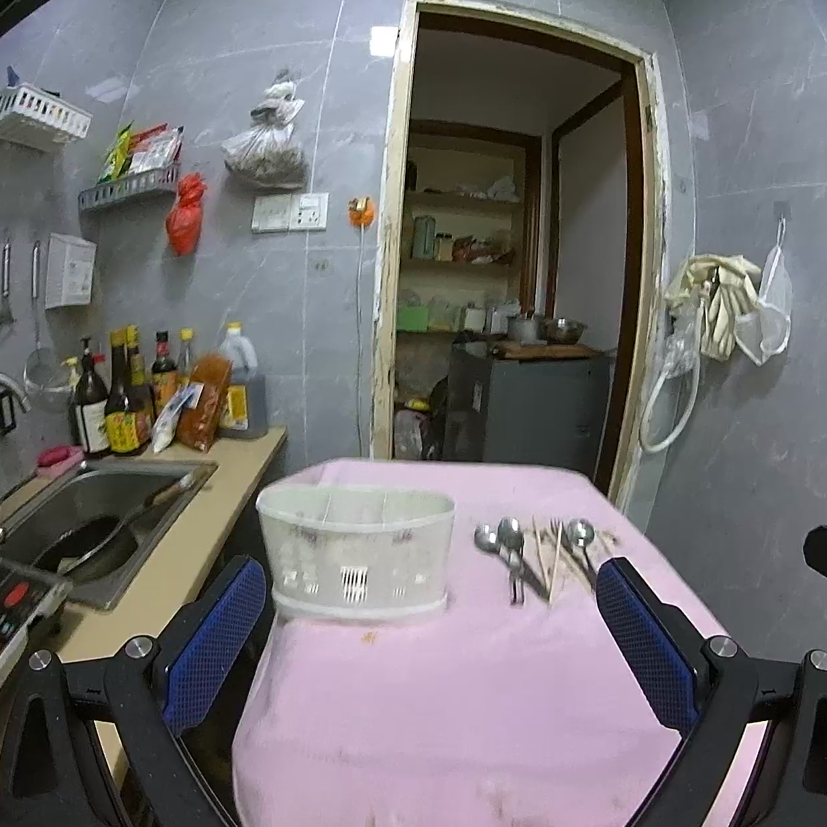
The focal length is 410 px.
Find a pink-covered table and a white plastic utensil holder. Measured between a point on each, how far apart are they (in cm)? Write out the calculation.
Pink-covered table: at (470, 681), depth ≈ 31.9 cm
White plastic utensil holder: at (357, 551), depth ≈ 34.7 cm
Gap across the image ≈ 15.3 cm
Depth gap = 34.7 - 31.9 = 2.8 cm
Total distance = √(gap across the image² + depth gap²) = √(15.3² + 2.8²) = 15.6 cm
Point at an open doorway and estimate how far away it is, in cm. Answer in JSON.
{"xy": [505, 282], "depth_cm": 218.0}
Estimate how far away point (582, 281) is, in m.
1.612
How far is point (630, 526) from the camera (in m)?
0.586
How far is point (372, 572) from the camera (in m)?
0.358
